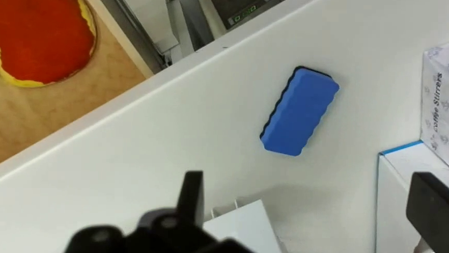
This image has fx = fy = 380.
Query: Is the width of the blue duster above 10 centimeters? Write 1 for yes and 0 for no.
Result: 0
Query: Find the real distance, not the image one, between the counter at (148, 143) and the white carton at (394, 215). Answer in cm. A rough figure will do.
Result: 36
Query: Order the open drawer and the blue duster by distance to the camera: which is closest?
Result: blue duster
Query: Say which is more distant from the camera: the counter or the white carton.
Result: white carton
